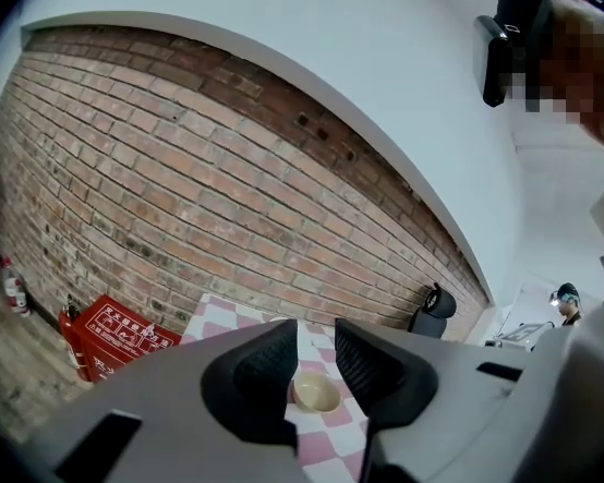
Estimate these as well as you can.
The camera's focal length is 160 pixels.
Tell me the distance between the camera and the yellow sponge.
No yellow sponge in view, so I can't say.
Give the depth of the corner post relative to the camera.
I can't answer that: there isn't a corner post in the photo.
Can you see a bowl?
Yep
